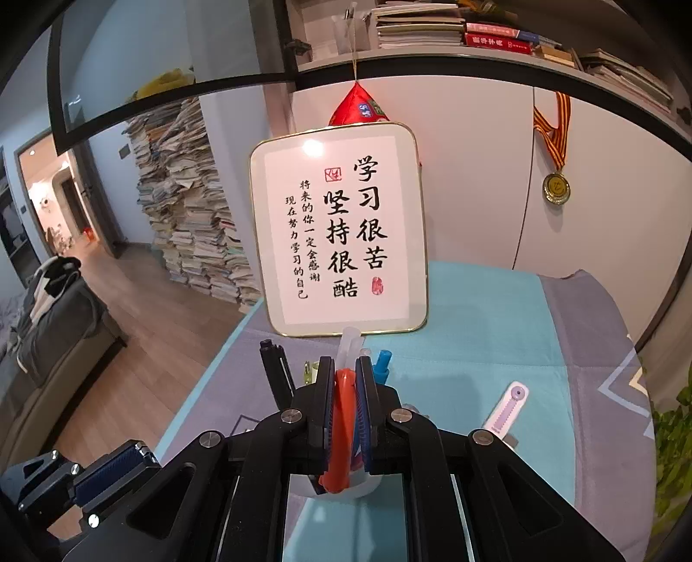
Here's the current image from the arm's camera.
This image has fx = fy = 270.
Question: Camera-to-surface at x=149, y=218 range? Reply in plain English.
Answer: As far as I can tell, the surface at x=149, y=218 is 45.7 in from the camera.

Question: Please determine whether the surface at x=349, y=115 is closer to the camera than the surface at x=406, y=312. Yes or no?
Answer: no

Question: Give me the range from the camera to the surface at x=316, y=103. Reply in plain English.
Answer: The distance from the camera to the surface at x=316, y=103 is 18.7 in.

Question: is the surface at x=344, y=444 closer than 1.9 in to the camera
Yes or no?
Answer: no

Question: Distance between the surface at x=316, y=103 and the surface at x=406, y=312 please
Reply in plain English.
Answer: A string stretched from the surface at x=316, y=103 to the surface at x=406, y=312 would measure 19.4 in.

